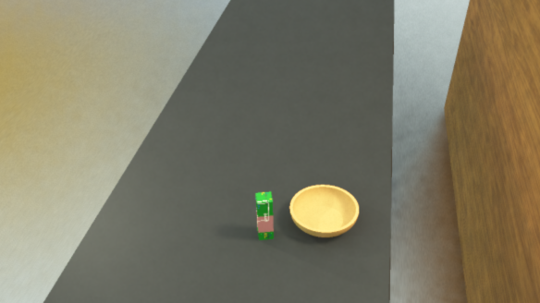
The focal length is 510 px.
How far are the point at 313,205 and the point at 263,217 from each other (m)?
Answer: 0.125 meters.
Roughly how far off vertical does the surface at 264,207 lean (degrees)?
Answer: 1 degree.
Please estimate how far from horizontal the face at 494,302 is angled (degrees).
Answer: 90 degrees.
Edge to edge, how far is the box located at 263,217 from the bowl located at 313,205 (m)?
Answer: 0.032 meters.
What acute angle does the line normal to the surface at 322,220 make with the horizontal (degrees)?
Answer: 90 degrees.
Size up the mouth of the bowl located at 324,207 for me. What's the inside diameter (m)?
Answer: 0.105 meters.
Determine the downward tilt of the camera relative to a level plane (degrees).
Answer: 37 degrees.
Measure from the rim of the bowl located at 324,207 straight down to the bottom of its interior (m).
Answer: 0.028 meters.
